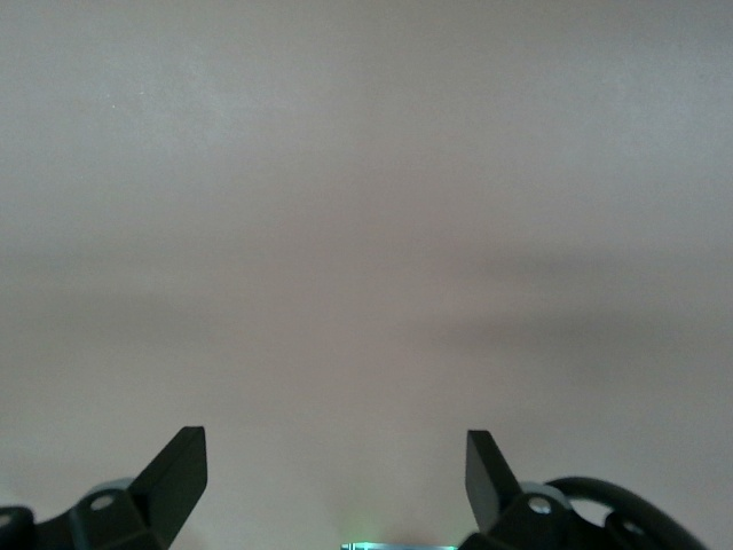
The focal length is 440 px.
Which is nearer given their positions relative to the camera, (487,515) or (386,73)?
(487,515)

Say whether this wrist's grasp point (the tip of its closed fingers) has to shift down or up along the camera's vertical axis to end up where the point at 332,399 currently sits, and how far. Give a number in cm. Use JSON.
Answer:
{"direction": "down", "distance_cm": 10.9}

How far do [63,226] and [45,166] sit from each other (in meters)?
0.074

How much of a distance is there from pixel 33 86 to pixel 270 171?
0.289 meters

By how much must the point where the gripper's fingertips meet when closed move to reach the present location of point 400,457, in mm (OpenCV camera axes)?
(55, 200, 469)

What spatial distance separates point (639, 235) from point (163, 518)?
587 mm

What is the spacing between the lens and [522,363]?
59.0 cm

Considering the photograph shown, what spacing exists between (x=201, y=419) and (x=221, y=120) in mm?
405

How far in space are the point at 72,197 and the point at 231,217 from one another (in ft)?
0.655

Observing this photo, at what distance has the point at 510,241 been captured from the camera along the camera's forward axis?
1.798 ft

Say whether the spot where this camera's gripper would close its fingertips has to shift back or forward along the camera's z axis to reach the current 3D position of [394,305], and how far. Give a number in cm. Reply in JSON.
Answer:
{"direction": "forward", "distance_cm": 40.9}

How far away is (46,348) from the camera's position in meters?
0.601

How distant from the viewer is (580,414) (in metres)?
0.608

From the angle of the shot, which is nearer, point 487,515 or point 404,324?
point 487,515

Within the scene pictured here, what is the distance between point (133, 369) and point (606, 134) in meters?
0.675

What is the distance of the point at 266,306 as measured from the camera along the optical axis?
577 millimetres

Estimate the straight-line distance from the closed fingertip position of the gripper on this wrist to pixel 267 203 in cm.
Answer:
42.2

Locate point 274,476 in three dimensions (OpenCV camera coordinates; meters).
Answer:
(-0.139, 0.292, 0.647)

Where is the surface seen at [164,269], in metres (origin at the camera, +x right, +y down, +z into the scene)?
(-0.263, -0.009, 0.566)

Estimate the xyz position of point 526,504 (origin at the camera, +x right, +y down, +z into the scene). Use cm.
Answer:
(3.9, 5.7, 11.0)

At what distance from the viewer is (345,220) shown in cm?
54.5

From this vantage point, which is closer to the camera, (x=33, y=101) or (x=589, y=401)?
(x=33, y=101)

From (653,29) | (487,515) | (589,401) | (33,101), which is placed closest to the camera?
(487,515)

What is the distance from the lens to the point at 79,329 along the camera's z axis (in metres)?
0.591

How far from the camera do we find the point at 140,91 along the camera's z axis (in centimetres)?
51.0

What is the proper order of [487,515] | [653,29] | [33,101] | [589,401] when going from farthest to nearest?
[589,401] → [33,101] → [653,29] → [487,515]

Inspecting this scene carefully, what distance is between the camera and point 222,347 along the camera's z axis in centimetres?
59.3
